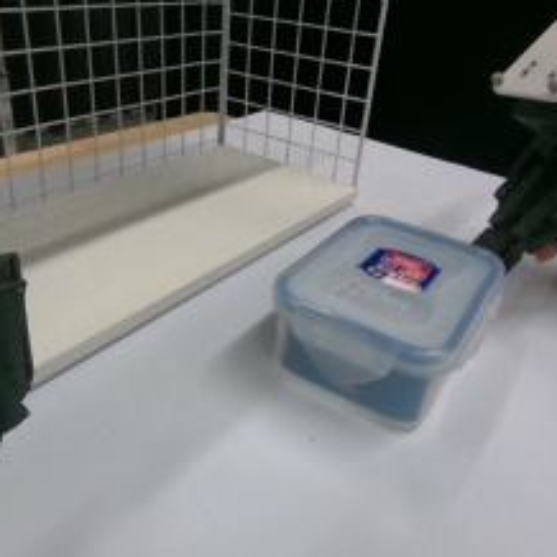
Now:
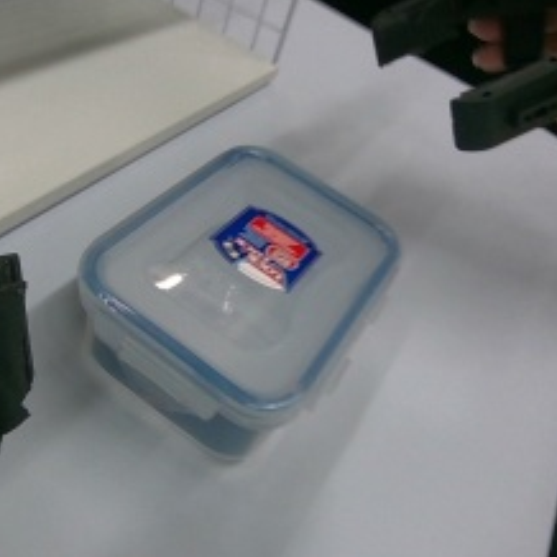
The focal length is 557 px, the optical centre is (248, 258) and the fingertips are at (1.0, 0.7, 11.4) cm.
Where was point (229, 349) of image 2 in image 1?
[392, 324]
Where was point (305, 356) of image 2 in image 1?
[448, 327]
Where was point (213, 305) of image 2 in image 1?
[372, 302]
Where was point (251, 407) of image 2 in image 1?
[418, 355]
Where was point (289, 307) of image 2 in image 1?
[428, 301]
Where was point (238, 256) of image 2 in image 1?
[381, 275]
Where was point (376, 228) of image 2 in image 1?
[477, 253]
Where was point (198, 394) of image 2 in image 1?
[376, 354]
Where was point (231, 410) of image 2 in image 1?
[403, 362]
